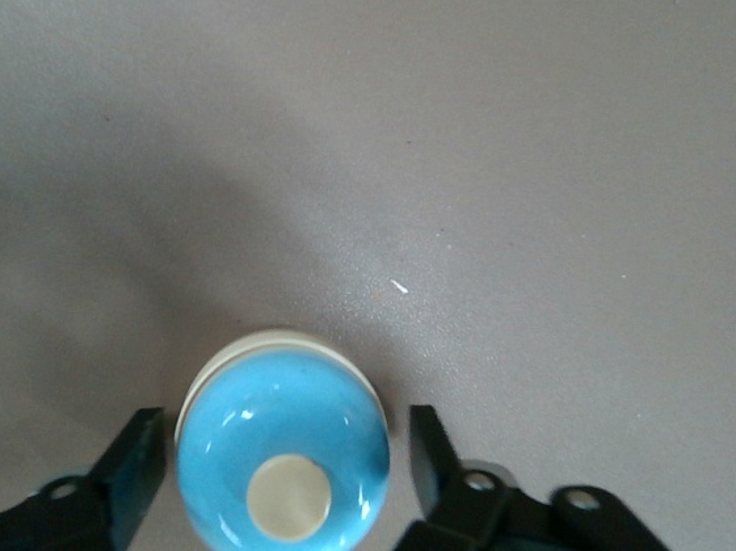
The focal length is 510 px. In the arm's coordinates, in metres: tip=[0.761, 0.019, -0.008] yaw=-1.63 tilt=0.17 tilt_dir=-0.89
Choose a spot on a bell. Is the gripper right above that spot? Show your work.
Bell: at (282, 444)
Spot straight below the gripper: (285, 422)
Error right in the image ≈ -0.004 m
Error up in the image ≈ 0.009 m, ignoring height (the point only appears below the landing spot because of the viewpoint)
Image right, in the arm's axes = (cos(yaw), sin(yaw)) = (cos(-1.63), sin(-1.63)) = (-0.059, -0.998)
Image up, in the arm's axes = (-sin(yaw), cos(yaw)) = (0.998, -0.059)
Move = error right * image right + error up * image up = -0.004 * (-0.059, -0.998) + 0.009 * (0.998, -0.059) = (0.009, 0.003) m
New position = tip + move = (0.761, 0.019) + (0.009, 0.003) = (0.770, 0.022) m
Length of the move = sqrt(0.009^2 + 0.003^2) = 0.009 m
Lined up (within 0.02 m)? 0.009 < 0.02, so yes
